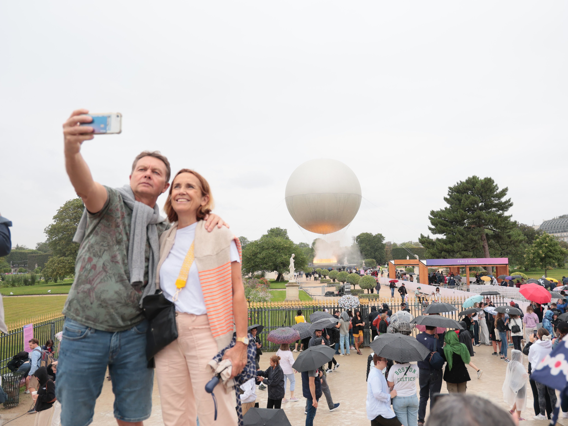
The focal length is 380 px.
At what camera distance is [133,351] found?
88.0 inches

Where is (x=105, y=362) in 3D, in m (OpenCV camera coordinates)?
(-1.01, 0.85, 2.16)

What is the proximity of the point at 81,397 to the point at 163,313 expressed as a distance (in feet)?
2.02

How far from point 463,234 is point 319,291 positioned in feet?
74.6

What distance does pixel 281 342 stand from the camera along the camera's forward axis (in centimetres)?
914

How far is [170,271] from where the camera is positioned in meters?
2.37

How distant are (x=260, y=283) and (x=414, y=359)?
25.9 meters

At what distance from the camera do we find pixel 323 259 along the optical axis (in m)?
61.2

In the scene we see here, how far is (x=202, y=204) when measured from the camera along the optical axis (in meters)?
2.62

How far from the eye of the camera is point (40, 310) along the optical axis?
19760mm

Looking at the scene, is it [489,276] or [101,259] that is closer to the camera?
[101,259]

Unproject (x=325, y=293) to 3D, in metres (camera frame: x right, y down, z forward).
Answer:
(3.44, 6.73, 31.15)

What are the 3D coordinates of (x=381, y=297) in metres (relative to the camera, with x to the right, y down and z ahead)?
(7.82, 6.78, 29.90)

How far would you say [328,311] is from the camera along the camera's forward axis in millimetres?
17692

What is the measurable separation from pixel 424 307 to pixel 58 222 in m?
39.5

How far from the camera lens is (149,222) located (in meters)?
2.45

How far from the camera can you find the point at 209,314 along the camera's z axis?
7.42 ft

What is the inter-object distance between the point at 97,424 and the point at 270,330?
9.49 metres

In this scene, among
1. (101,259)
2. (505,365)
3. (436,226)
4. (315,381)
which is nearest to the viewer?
(101,259)

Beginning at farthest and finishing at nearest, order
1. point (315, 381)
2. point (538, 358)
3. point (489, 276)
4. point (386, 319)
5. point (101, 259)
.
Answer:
point (489, 276), point (386, 319), point (315, 381), point (538, 358), point (101, 259)

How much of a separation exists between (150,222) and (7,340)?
46.4 ft

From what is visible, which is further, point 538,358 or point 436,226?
point 436,226

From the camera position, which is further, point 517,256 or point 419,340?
point 517,256
